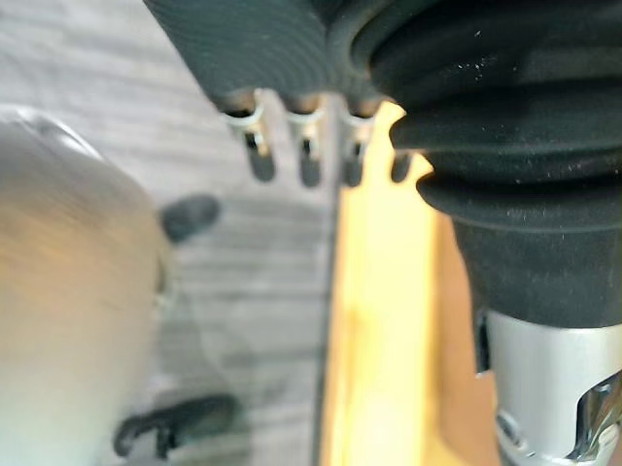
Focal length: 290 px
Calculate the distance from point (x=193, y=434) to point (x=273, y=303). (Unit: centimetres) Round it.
approx. 27 centimetres

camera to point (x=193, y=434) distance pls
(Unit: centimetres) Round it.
approx. 53 centimetres

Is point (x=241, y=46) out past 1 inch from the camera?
yes

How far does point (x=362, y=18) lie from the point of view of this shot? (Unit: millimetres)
approx. 61 millimetres

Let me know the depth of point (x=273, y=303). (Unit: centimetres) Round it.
approx. 58 centimetres

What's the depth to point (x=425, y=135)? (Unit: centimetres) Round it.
approx. 6 centimetres

